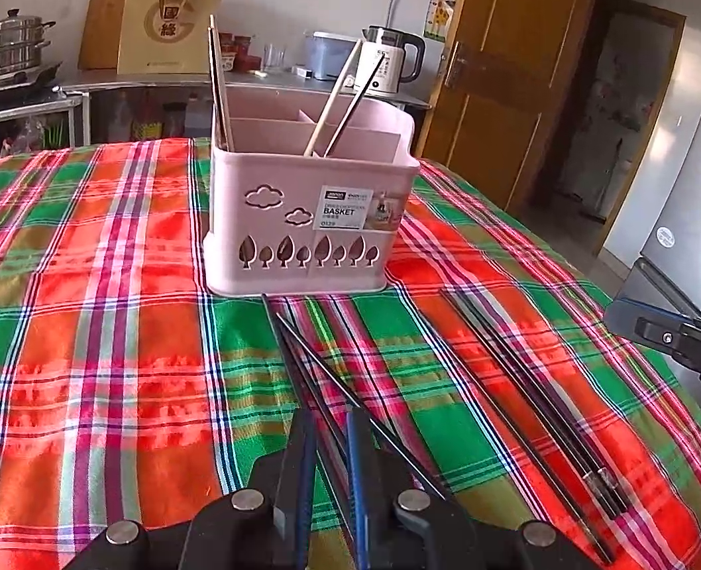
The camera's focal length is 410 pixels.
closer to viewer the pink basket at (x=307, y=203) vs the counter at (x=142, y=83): The pink basket.
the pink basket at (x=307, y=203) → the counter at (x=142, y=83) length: 98 cm.
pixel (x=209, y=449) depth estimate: 19 cm.
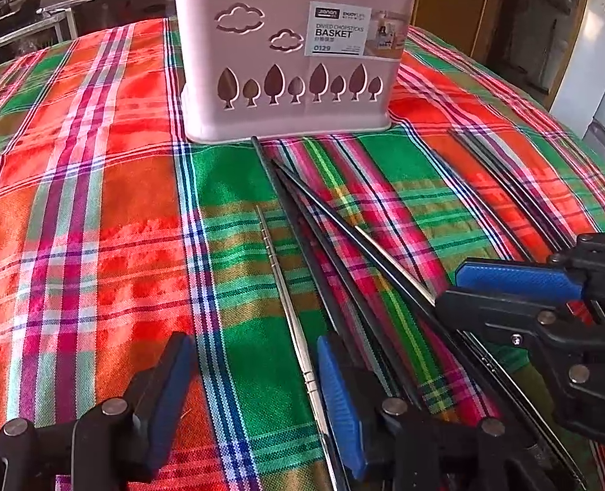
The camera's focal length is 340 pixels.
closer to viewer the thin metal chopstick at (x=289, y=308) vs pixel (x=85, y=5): The thin metal chopstick at (x=289, y=308).
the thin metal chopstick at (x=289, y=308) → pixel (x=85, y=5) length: 118 cm.
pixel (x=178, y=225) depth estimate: 16 cm.
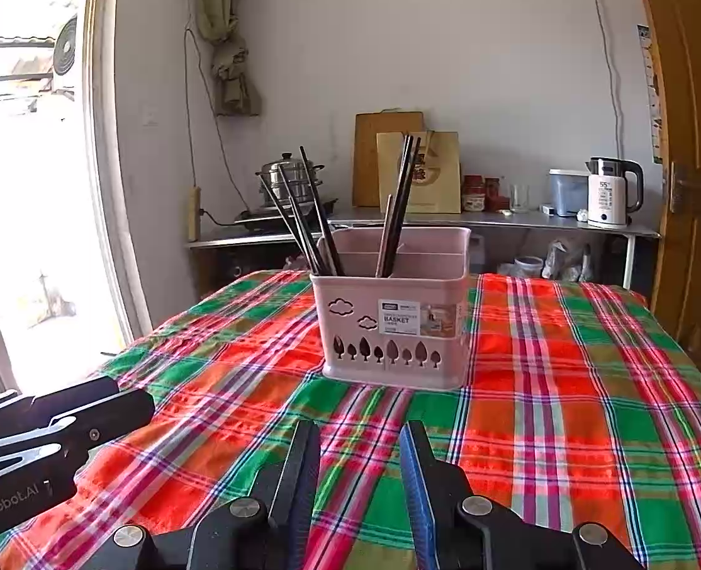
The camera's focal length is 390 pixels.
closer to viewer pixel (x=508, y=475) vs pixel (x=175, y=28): Pixel (x=508, y=475).
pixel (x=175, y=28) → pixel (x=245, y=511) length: 191 cm.
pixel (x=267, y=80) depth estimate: 175 cm.
